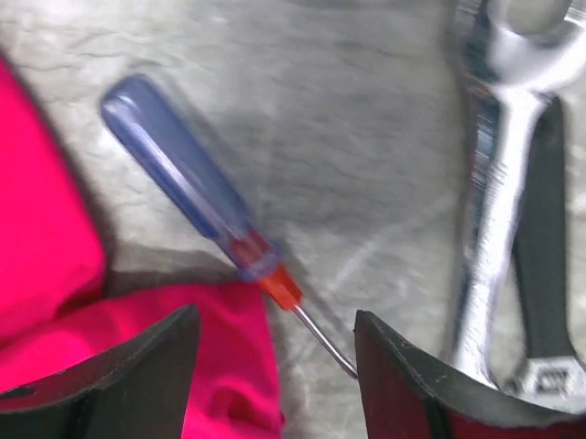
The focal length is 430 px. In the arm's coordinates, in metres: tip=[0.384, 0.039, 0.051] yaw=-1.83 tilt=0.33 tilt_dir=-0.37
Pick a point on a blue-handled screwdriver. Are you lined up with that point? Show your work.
Blue-handled screwdriver: at (139, 114)
Where the gripper would land: (276, 278)
Error right in the image ≈ -0.044 m
Error up in the image ≈ 0.062 m
Image right, in the arm's axes = (cos(yaw), sin(yaw)) = (cos(-1.83), sin(-1.83)) = (-0.256, -0.967)
Image up, in the arm's axes = (-sin(yaw), cos(yaw)) = (0.967, -0.256)
Move = error right * image right + error up * image up = -0.044 * (-0.256, -0.967) + 0.062 * (0.967, -0.256) = (0.071, 0.027) m
Goal = tip + move = (0.384, 0.039) + (0.071, 0.027) = (0.455, 0.066) m
Length of the move = sqrt(0.071^2 + 0.027^2) = 0.076 m
Lined up (within 0.02 m)? 0.076 >= 0.02, so no
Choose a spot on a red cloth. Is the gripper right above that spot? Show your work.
Red cloth: at (24, 313)
Where the gripper would land: (276, 278)
Error right in the image ≈ -0.096 m
Error up in the image ≈ -0.008 m
Image right, in the arm's axes = (cos(yaw), sin(yaw)) = (cos(-1.83), sin(-1.83)) = (-0.256, -0.967)
Image up, in the arm's axes = (-sin(yaw), cos(yaw)) = (0.967, -0.256)
Move = error right * image right + error up * image up = -0.096 * (-0.256, -0.967) + (-0.008) * (0.967, -0.256) = (0.017, 0.095) m
Goal = tip + move = (0.384, 0.039) + (0.017, 0.095) = (0.401, 0.134) m
Length of the move = sqrt(0.017^2 + 0.095^2) = 0.097 m
Lined up (within 0.02 m)? 0.097 >= 0.02, so no
